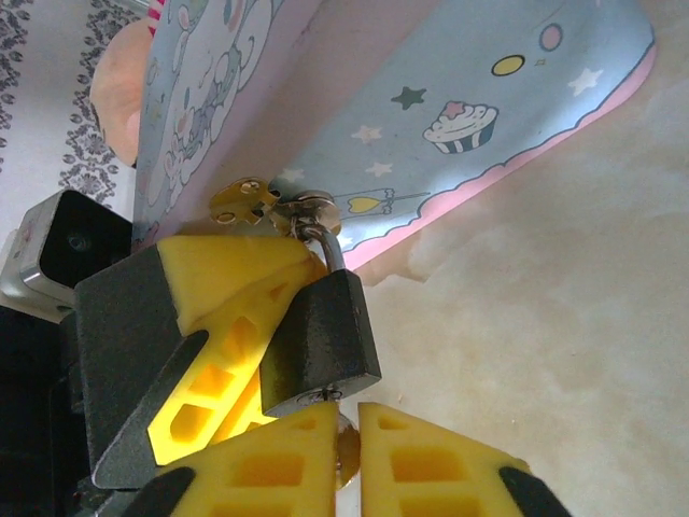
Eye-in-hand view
Panning which way, left or right, would carry the pale blue cartoon tin at (452, 97) out of view before it ever reaches the centre?
left
In photo terms, if a rope tied to the pale blue cartoon tin at (452, 97) is pulled leftwards, does the pale blue cartoon tin at (452, 97) move away from the centre or toward the centre?
toward the centre
